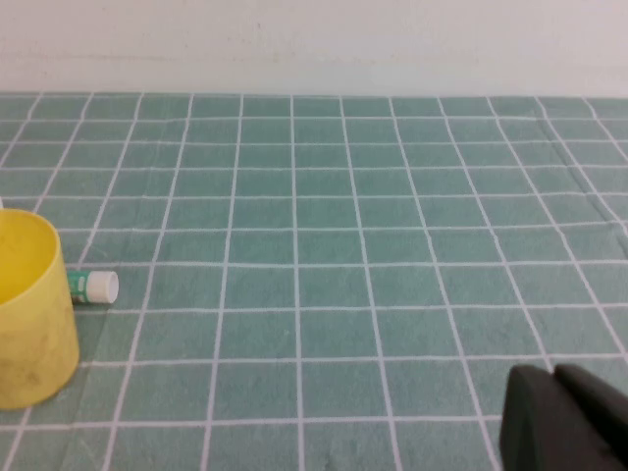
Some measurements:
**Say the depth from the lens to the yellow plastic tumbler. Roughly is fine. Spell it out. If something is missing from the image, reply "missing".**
Twenty-eight centimetres.

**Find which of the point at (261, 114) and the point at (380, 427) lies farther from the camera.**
The point at (261, 114).

